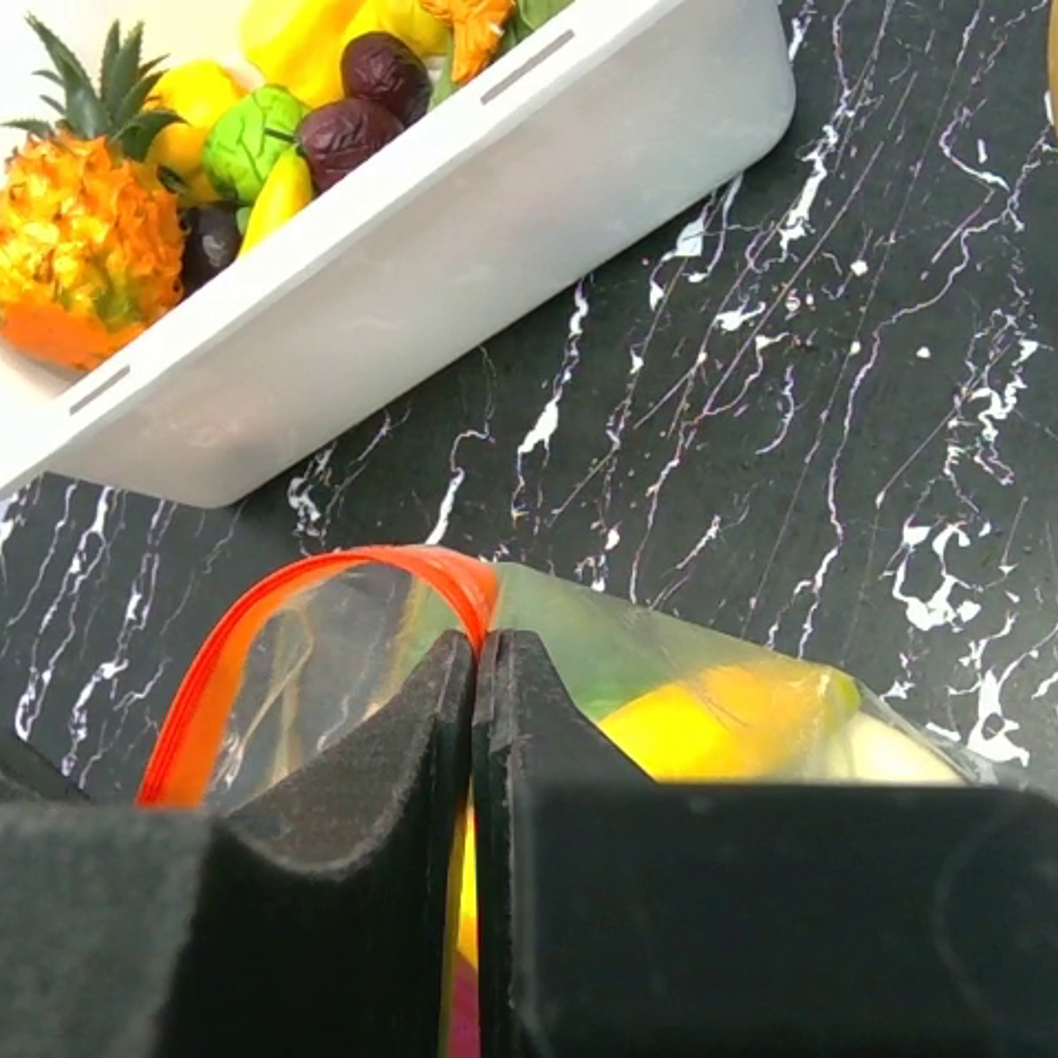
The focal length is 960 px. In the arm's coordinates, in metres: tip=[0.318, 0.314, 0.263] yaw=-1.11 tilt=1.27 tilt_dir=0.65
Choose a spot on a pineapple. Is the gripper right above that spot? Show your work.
Pineapple: pixel (73, 236)
Going straight down, the gripper lands at: (834, 776)
Gap right in the picture: about -0.274 m
Gap up in the picture: about 0.240 m
Picture right, in the arm's axes = (cos(yaw), sin(yaw)) = (cos(-1.11), sin(-1.11)) = (0.445, -0.896)
Picture up, in the arm's axes = (-sin(yaw), cos(yaw)) = (0.896, 0.445)
Move = gap right * picture right + gap up * picture up = -0.274 * (0.445, -0.896) + 0.240 * (0.896, 0.445) = (0.093, 0.352) m
New position = tip + move = (0.318, 0.314) + (0.093, 0.352) = (0.411, 0.666) m
Distance to move = sqrt(0.093^2 + 0.352^2) = 0.364 m
Lined up (within 0.02 m)? 0.364 >= 0.02, so no
